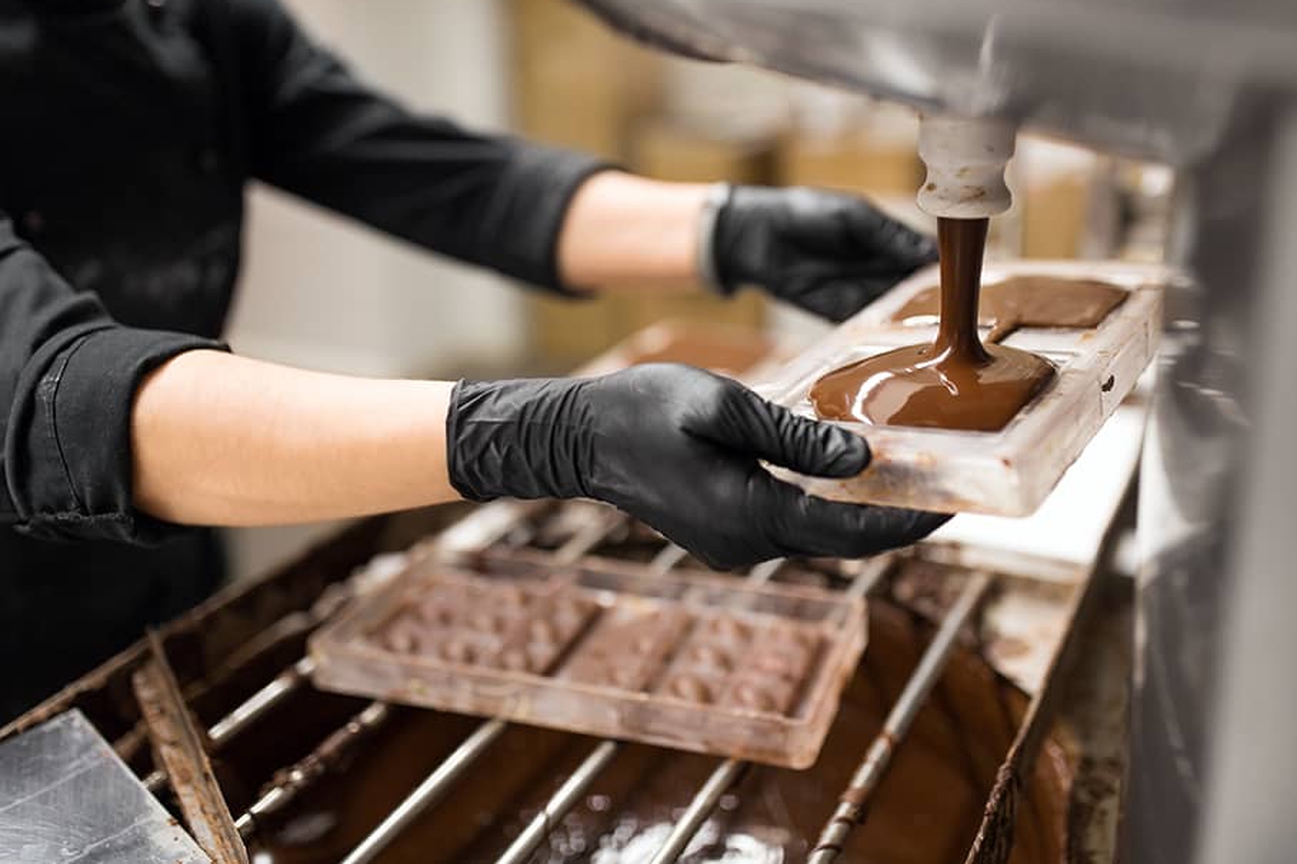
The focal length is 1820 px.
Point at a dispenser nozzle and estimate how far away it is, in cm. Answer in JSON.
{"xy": [964, 166], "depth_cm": 80.5}
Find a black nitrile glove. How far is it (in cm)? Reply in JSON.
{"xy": [670, 463], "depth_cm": 83.8}
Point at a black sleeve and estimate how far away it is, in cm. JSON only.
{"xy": [392, 150], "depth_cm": 135.8}
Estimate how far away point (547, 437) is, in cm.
87.0
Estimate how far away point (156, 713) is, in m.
0.995
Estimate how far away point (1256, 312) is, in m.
0.673
